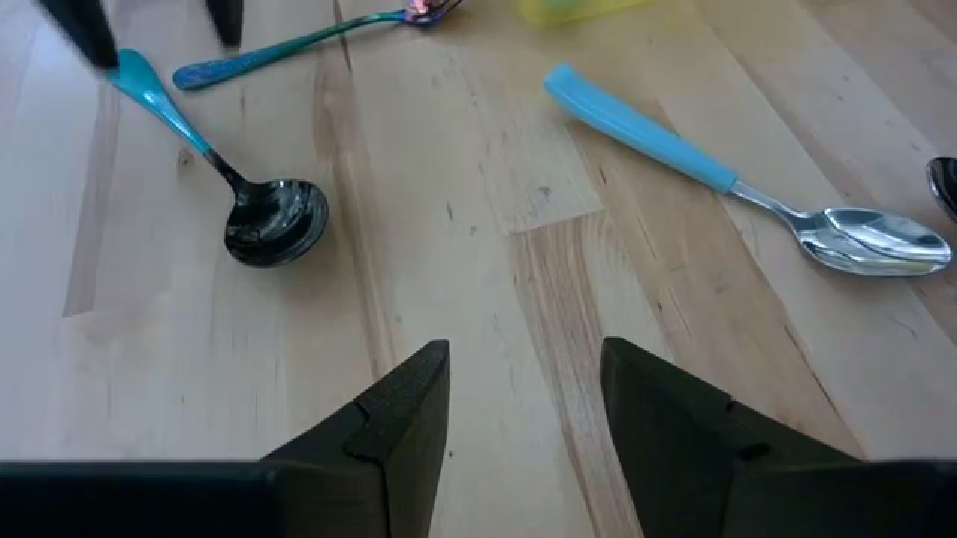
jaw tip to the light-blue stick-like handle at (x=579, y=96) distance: 13.5 cm
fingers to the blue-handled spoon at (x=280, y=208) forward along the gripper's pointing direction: 8.5 cm
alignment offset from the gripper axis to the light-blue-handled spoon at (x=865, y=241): 11.8 cm right / 1.1 cm up
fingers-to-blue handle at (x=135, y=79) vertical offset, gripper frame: 6.5 cm up
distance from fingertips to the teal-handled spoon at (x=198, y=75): 24.0 cm
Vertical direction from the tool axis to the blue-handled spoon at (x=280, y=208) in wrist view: up
